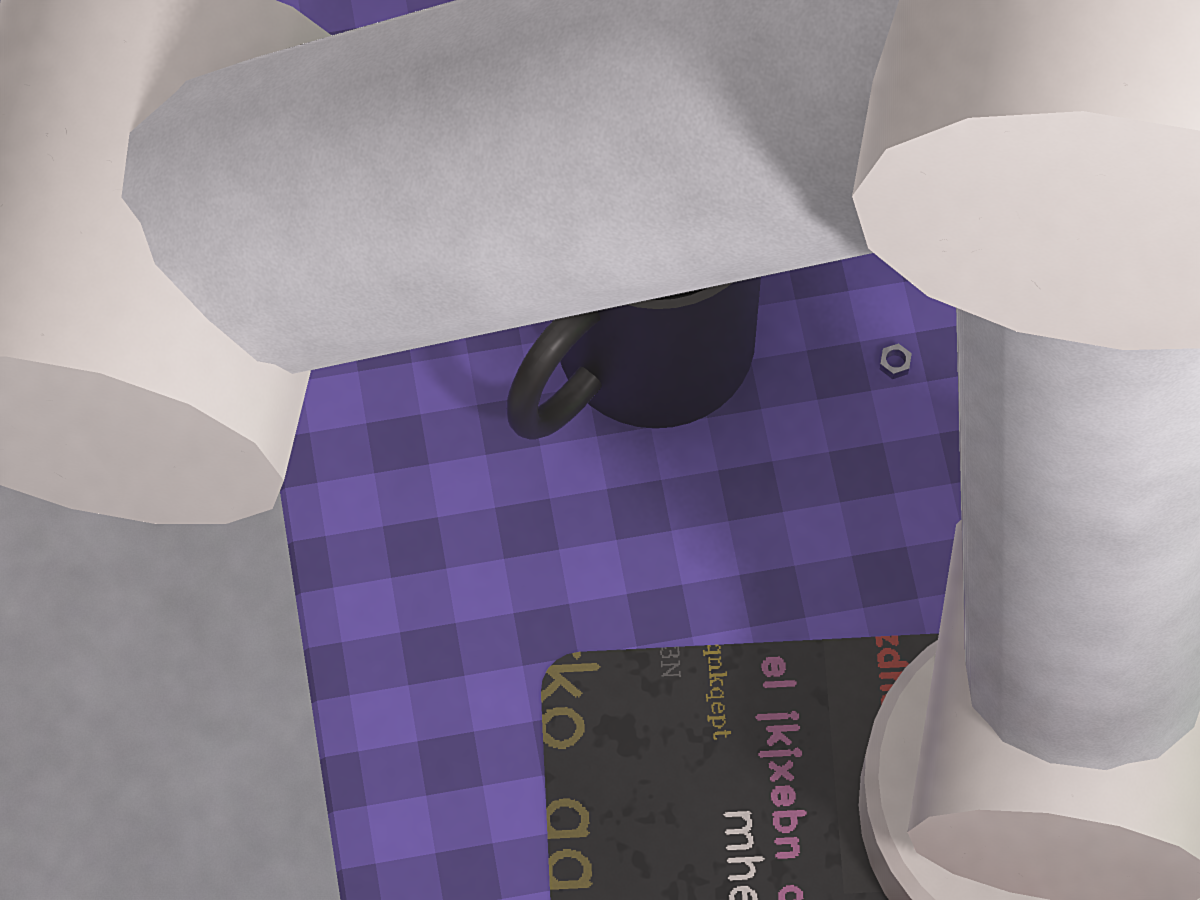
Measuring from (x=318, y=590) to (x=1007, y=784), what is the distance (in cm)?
27.4

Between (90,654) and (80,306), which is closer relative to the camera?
(80,306)

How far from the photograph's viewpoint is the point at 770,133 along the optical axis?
1.860 ft

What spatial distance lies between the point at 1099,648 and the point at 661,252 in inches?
8.63

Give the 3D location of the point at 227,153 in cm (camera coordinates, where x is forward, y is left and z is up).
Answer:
(63.7, 7.4, 5.9)

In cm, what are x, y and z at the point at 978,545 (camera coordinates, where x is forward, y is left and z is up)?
(75.6, -9.0, -2.3)

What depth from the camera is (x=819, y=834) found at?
3.296 ft

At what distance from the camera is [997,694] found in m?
0.834

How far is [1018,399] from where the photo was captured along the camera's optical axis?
65.3 cm

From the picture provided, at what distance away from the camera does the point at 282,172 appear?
628 millimetres

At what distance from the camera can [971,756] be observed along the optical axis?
34.17 inches

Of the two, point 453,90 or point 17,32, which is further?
point 17,32

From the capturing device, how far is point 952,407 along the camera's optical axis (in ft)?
3.479

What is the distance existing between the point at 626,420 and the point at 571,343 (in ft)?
0.257

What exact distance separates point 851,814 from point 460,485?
0.551 feet

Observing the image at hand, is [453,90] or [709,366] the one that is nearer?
[453,90]

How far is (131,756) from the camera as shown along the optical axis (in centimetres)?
178.2
